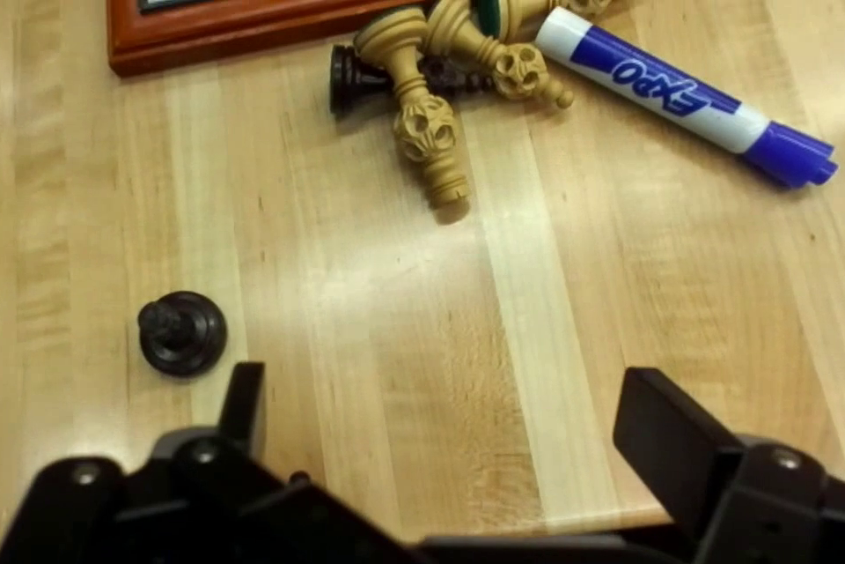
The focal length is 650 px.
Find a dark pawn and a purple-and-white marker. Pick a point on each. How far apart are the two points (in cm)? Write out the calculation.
Dark pawn: at (183, 336), depth: about 25.8 cm
Purple-and-white marker: at (687, 97), depth: about 24.7 cm
Gap across the image: about 21.6 cm
Depth gap = 25.8 - 24.7 = 1.1 cm
Straight-line distance = sqrt(gap across the image^2 + depth gap^2) = sqrt(21.6^2 + 1.1^2) = 21.6 cm
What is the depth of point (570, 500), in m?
0.241
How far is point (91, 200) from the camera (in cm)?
30.0
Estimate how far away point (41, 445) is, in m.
0.278
